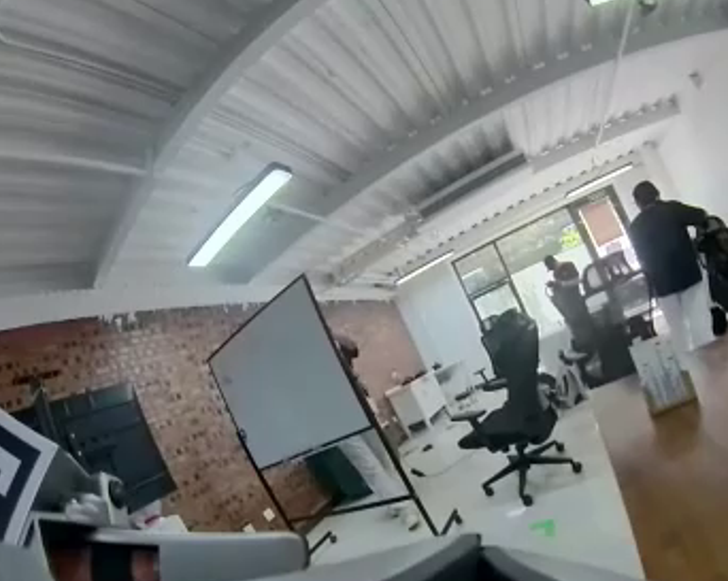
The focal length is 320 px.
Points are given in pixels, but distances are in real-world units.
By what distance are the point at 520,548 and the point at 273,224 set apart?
11.777ft

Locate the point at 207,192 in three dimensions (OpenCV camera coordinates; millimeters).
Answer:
(-1303, -824, 2775)

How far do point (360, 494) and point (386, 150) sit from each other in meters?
3.371

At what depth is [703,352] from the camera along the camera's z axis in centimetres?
51.5

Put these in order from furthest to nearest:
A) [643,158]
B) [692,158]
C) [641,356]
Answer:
[643,158]
[692,158]
[641,356]

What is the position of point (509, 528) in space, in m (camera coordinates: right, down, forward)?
(0.697, 1.244, 1.251)

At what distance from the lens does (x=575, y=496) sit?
46.60 inches

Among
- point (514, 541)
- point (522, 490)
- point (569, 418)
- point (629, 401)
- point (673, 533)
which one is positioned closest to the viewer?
point (673, 533)

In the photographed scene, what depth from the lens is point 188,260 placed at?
2.667m

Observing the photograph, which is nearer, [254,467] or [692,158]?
[254,467]

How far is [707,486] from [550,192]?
4.947 meters

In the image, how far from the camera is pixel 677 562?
5.07 inches

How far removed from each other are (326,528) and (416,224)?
11.595ft

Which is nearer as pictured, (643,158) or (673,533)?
(673,533)

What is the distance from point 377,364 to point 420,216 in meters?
2.207

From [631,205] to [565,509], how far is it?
15.329 feet

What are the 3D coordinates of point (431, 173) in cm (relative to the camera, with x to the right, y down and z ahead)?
(70.8, -136.7, 371.0)

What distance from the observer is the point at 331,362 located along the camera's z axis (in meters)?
1.718

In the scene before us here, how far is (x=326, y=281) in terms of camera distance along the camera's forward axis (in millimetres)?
5007

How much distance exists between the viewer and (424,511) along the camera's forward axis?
1.433m

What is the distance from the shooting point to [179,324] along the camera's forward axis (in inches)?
121.54

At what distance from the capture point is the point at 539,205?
14.107ft
